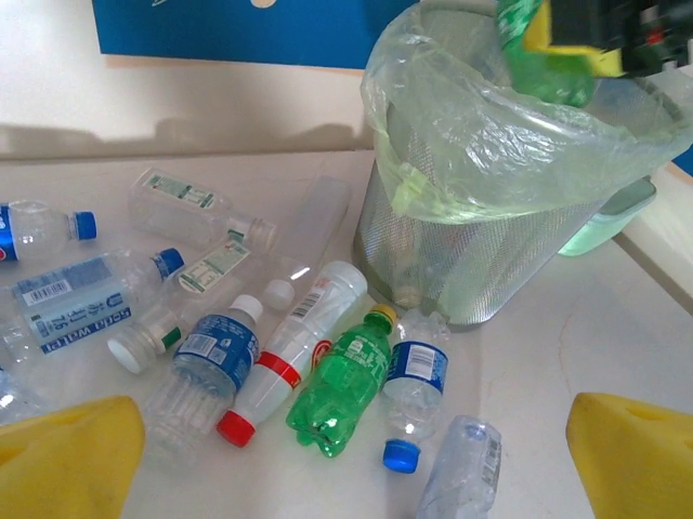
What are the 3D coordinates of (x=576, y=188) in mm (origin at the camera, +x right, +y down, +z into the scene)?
(174, -53, 321)

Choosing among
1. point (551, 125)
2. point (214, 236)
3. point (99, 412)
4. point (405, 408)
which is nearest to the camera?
point (99, 412)

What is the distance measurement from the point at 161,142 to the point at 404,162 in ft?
1.330

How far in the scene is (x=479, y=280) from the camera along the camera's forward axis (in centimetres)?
43.0

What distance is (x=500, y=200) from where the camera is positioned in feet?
1.097

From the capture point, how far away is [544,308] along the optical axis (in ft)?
1.895

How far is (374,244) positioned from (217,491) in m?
0.283

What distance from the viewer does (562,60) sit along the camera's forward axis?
354mm

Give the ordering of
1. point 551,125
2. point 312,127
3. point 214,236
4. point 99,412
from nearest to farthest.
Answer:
point 99,412, point 551,125, point 214,236, point 312,127

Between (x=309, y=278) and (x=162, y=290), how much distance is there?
14.7cm

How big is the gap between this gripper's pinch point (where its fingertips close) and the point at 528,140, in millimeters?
256

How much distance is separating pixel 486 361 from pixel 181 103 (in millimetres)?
521

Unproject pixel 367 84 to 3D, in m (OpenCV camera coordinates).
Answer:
(0.017, -0.148, 0.360)

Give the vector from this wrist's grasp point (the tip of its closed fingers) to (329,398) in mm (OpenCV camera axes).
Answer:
(-16, 84, 268)

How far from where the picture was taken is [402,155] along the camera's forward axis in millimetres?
377

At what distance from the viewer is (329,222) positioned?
1.761 ft

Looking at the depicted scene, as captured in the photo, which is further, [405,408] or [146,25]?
[146,25]

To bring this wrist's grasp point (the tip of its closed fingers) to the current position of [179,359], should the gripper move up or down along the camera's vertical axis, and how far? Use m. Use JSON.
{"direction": "down", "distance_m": 0.050}

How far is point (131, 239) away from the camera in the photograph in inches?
19.12

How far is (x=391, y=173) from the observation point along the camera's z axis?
1.298 ft

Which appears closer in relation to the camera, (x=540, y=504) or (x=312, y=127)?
(x=540, y=504)

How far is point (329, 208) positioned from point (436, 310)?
0.187 metres

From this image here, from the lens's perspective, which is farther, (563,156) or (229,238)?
(229,238)

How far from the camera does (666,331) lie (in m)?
0.609

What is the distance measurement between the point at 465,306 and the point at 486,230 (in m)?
0.119

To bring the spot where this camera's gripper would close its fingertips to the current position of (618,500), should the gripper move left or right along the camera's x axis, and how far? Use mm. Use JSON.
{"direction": "right", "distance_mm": 49}

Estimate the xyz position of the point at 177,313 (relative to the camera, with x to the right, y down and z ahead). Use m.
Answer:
(-0.156, 0.050, 0.390)
